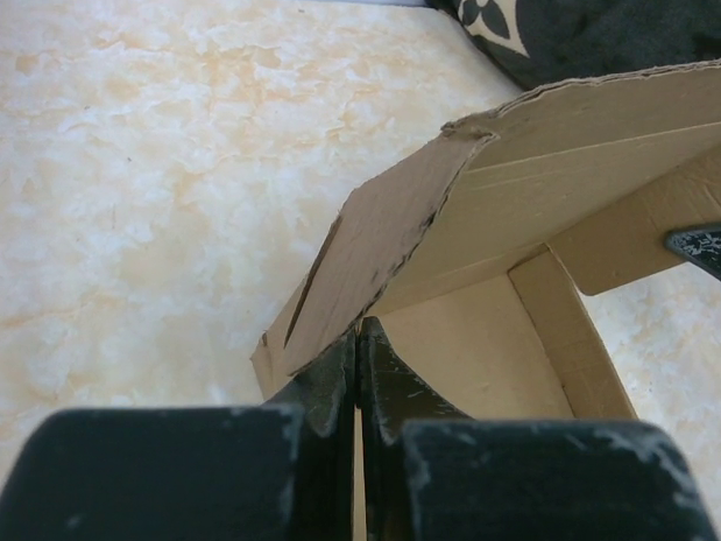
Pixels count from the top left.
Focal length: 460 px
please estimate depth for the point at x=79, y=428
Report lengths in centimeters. around 3.4 cm
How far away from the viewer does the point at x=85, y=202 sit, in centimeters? around 34.9 cm
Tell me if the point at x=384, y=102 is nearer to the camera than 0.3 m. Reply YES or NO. NO
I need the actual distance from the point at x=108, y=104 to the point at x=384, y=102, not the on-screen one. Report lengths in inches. around 10.1 in
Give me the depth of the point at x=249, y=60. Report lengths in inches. around 17.4 in
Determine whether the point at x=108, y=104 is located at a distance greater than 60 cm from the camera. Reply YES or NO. NO
